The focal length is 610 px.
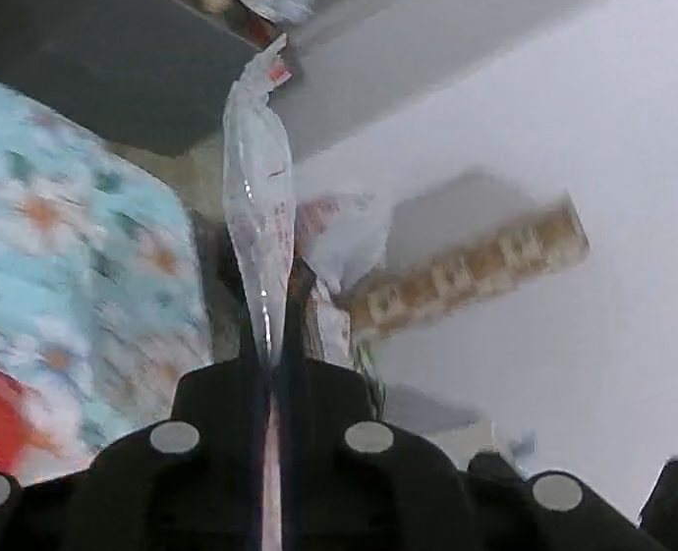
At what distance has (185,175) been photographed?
56.57 inches

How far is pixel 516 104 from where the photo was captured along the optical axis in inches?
56.21

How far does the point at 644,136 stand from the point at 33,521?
179.7cm

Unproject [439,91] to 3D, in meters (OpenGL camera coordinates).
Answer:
(0.227, 0.396, -1.271)

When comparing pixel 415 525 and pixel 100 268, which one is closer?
pixel 415 525

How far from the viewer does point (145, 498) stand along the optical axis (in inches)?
2.79

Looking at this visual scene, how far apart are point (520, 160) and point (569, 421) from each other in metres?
0.775

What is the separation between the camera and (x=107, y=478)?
0.073 metres

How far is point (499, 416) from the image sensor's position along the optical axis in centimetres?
167.5

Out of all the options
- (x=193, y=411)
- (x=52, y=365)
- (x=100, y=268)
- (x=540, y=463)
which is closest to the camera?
(x=193, y=411)

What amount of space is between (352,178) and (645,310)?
89.8cm

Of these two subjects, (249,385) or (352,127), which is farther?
(352,127)

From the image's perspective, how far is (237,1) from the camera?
1.037 metres

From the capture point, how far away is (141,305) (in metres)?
0.452

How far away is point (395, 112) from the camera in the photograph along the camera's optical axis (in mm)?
1304

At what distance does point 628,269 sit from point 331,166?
0.875m

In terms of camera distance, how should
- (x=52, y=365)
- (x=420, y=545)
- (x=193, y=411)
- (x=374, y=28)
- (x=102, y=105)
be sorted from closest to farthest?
(x=420, y=545) → (x=193, y=411) → (x=52, y=365) → (x=102, y=105) → (x=374, y=28)

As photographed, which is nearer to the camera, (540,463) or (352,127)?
(352,127)

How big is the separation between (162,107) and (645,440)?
1509mm

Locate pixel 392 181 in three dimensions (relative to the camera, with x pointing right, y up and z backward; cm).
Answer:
(15.0, 25.8, -165.3)

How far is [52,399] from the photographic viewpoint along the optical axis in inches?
13.14

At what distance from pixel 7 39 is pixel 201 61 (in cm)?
36.9

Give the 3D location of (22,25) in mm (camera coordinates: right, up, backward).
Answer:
(-547, 422, -874)
